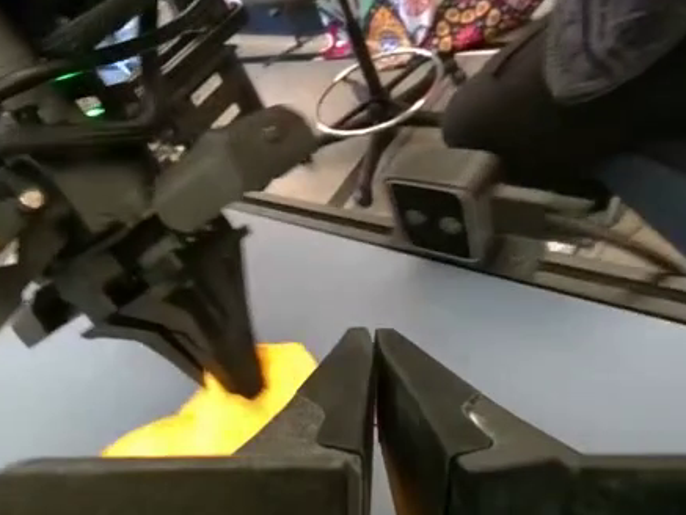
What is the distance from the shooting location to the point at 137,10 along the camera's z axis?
18.5cm

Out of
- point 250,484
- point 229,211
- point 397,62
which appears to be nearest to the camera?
point 250,484

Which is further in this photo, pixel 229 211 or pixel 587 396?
pixel 229 211

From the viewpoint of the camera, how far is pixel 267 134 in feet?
0.56

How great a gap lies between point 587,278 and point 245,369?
6.21 inches

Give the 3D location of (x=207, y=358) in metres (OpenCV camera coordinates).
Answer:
(-0.061, 0.046, 0.226)

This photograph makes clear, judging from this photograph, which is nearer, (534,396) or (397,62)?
(534,396)

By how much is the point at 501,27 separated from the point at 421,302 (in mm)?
2284

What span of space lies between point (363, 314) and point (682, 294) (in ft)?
0.44

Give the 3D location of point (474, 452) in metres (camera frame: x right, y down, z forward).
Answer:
(0.015, 0.022, 0.058)

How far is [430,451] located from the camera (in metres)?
0.07

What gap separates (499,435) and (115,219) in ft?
0.55

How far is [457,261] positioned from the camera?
0.26 m

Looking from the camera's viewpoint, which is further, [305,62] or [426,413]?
[305,62]

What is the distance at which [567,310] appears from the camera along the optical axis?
21.9 cm

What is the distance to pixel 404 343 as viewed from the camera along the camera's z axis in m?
0.10

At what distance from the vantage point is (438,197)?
228 millimetres

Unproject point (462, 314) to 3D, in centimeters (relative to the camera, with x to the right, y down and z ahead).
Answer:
(5.4, 2.6, 23.4)

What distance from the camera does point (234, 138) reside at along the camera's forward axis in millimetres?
163

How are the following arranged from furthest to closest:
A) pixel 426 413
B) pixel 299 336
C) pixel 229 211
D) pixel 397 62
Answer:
1. pixel 397 62
2. pixel 229 211
3. pixel 299 336
4. pixel 426 413

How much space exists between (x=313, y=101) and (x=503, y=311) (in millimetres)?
2337

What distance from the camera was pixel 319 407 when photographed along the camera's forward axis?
70mm

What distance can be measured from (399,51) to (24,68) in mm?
2398
